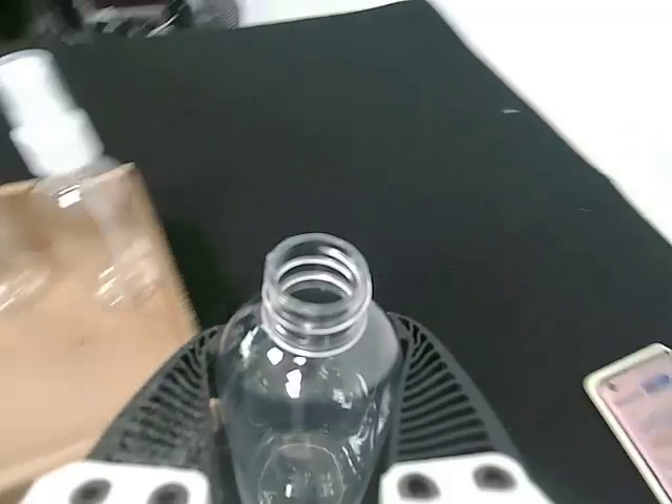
the box seen at (x=72, y=273) depth from viewpoint (centimeters) = 27.6
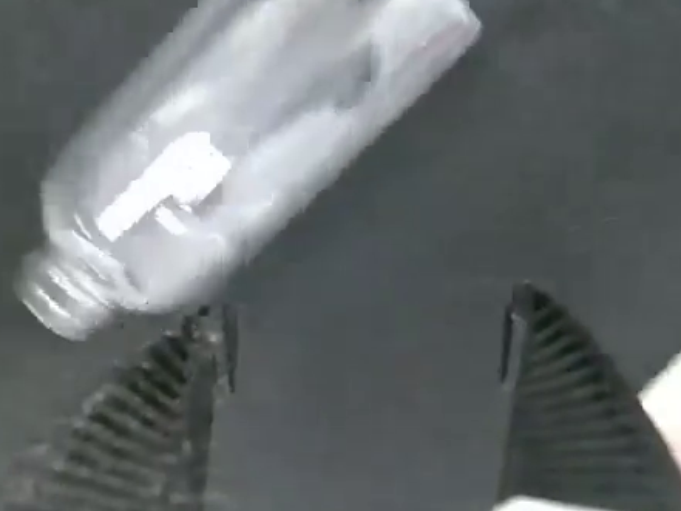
the uncapped bottle seen at (x=252, y=90) depth from viewpoint (centimeters) = 15.3
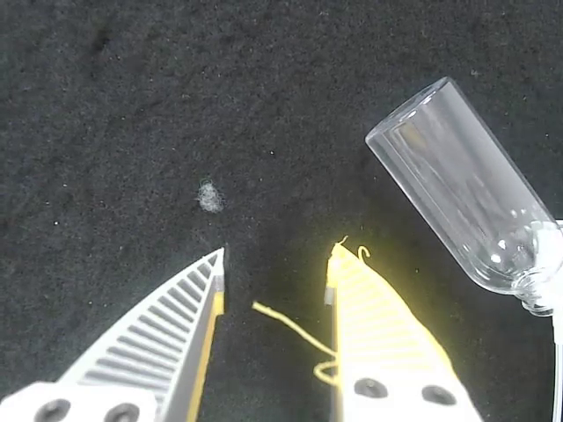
the spot at (x=21, y=107) depth from viewpoint (centimeters) = 15.7
